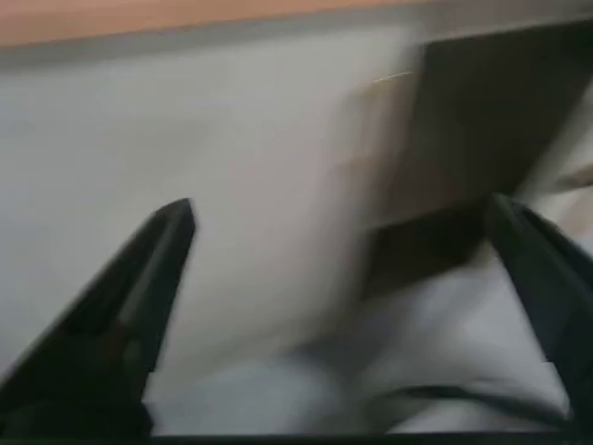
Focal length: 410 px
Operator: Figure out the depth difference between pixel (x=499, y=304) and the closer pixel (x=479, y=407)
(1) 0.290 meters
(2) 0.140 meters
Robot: (2) 0.140 meters
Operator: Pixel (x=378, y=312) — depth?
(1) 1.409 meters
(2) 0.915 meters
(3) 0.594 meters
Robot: (2) 0.915 meters
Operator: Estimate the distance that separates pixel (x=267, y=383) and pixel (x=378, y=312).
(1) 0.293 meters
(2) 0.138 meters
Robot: (1) 0.293 meters
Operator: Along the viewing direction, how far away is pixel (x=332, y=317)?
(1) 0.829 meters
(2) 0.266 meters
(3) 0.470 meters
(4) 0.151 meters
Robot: (1) 0.829 meters
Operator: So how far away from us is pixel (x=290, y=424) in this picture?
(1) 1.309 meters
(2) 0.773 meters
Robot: (2) 0.773 meters
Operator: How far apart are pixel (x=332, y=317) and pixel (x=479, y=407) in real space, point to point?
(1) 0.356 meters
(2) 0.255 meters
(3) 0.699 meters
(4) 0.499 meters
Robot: (1) 0.356 meters
